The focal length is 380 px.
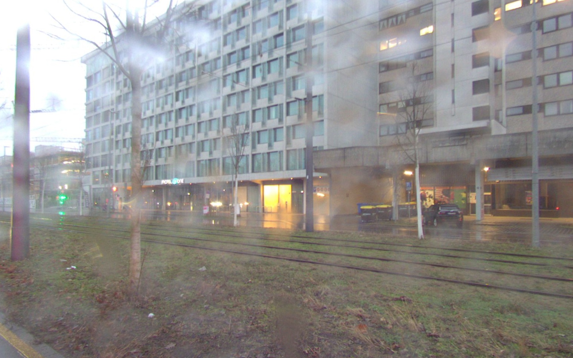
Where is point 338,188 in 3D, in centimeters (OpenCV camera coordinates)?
(571, 103, 4191)

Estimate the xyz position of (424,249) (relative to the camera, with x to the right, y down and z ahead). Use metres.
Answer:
(3.91, 1.95, 10.79)

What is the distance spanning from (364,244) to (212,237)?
18.8ft

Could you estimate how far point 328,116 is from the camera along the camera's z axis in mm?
41361

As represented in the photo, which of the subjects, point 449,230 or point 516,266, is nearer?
point 516,266

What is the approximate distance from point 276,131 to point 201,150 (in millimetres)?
14480

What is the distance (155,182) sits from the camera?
62436mm

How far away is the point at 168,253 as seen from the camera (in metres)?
9.71

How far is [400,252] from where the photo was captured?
9897 mm

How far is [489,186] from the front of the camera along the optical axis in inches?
1550

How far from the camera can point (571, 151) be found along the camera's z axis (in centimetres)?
2689

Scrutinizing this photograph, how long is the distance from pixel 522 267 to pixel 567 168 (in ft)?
84.3

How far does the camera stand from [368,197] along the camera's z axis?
4718 centimetres

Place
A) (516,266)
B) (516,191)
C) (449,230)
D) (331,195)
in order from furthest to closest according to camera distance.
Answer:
(516,191) > (331,195) > (449,230) > (516,266)

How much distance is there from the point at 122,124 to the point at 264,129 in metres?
37.5

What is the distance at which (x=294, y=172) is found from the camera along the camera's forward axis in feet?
143

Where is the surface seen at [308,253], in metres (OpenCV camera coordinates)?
(0.57, 1.90, 9.89)

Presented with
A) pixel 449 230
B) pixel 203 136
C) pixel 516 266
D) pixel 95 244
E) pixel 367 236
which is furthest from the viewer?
pixel 203 136

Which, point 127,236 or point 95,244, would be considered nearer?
point 95,244

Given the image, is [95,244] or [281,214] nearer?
[95,244]

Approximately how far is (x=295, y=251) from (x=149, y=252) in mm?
3895

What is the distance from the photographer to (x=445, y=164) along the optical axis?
38.7 m

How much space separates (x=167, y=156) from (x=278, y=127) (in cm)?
2409
